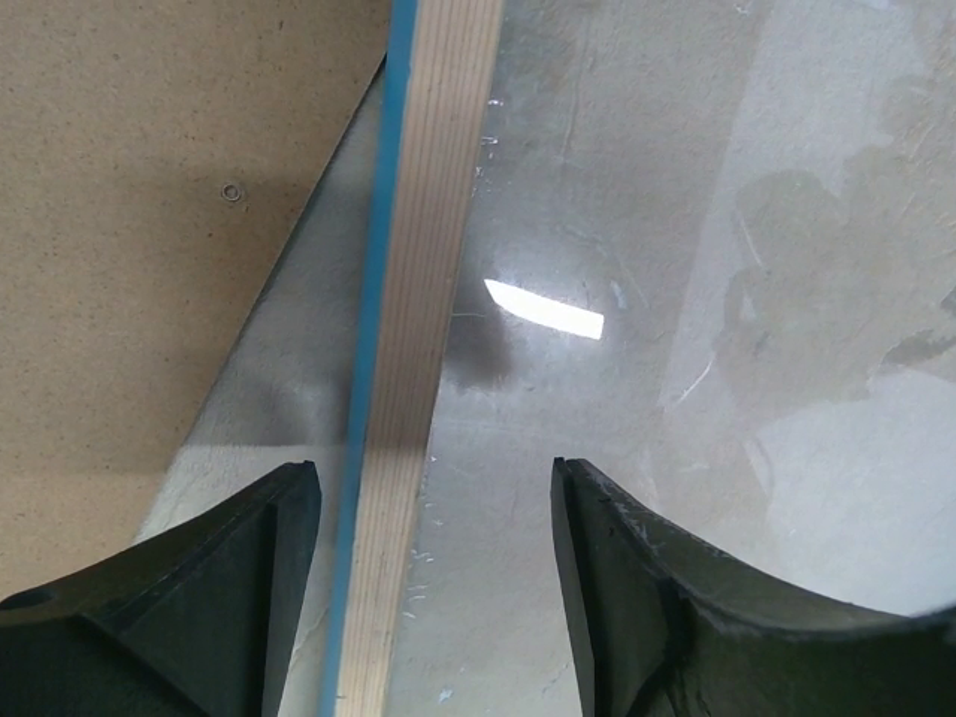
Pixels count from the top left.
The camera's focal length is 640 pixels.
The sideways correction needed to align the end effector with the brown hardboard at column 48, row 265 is 3 in left.
